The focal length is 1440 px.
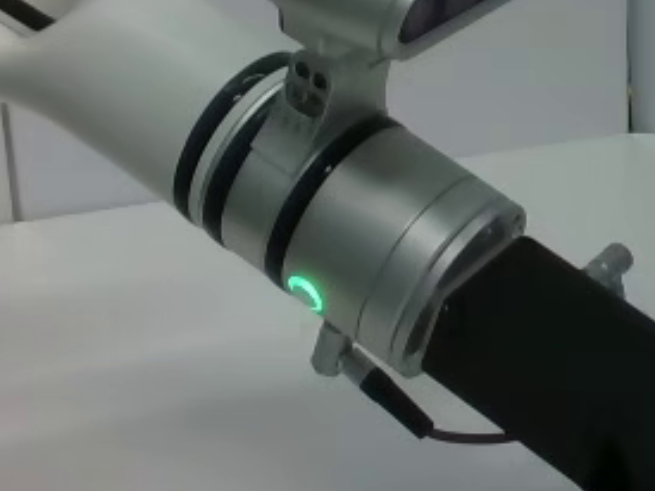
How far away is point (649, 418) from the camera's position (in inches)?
13.92

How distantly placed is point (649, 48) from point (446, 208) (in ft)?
1.974

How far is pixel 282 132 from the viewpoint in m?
0.387

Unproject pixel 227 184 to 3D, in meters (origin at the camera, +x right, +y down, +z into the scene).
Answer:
(-0.027, -0.017, 0.396)

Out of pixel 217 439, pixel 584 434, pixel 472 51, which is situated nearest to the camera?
pixel 584 434

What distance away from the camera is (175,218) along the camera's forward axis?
0.834 meters

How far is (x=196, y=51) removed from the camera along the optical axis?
40.4cm

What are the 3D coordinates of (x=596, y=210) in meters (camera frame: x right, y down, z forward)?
(0.150, -0.018, 0.796)

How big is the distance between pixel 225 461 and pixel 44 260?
0.277 m

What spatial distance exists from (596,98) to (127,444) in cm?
50.0

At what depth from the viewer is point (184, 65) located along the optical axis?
40.2 cm

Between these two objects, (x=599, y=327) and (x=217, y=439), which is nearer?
(x=599, y=327)

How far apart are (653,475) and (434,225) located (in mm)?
84

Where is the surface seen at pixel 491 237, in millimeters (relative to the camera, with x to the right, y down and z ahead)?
(43, -2, 377)

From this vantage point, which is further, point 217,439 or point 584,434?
point 217,439

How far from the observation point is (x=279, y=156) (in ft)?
1.270

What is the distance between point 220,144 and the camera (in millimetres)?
394

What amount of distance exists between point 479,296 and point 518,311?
11 millimetres

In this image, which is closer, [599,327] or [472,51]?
[599,327]

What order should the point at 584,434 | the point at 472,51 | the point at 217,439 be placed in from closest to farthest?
the point at 584,434 → the point at 217,439 → the point at 472,51

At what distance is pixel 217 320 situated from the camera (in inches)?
26.31

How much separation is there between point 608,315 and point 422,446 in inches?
6.64

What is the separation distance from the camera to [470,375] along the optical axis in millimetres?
378
